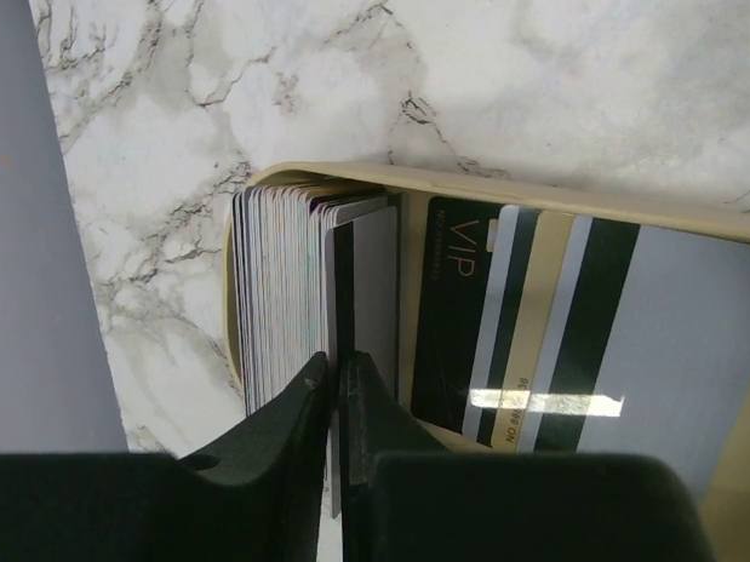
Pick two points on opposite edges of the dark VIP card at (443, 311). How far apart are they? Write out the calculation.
Actual span ≈ 2.1 cm
Endpoints: (420, 307), (480, 318)
Span in the image = √((480 - 420)² + (318 - 307)²) = 61 px
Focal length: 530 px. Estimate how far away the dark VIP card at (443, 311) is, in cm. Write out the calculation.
Distance = focal length · actual span / span in the image = 530 · 2.1 / 61 = 18.2 cm
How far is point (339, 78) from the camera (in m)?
0.20
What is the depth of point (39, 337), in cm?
35.3
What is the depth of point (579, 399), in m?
0.17
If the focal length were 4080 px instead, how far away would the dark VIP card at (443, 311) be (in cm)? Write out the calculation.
Distance = focal length · actual span / span in the image = 4080 · 2.1 / 61 = 140.5 cm
